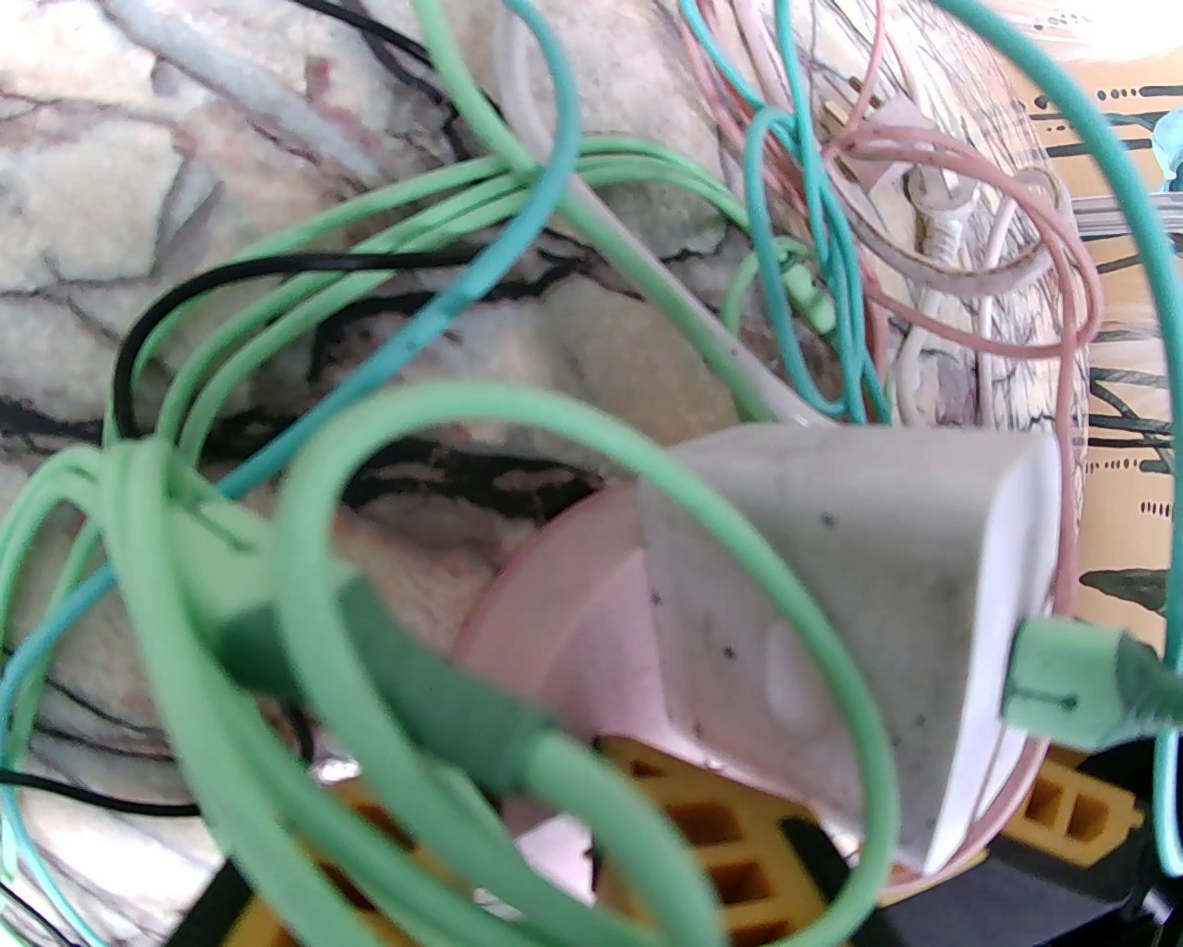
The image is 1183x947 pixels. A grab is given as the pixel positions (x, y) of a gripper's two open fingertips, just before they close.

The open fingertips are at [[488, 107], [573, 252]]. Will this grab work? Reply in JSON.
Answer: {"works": false, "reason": "finger_hits_object"}

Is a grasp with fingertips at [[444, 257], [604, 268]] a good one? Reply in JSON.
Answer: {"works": false, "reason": "misses"}

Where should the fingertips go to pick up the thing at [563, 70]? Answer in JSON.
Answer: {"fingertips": [[454, 129], [582, 132]]}

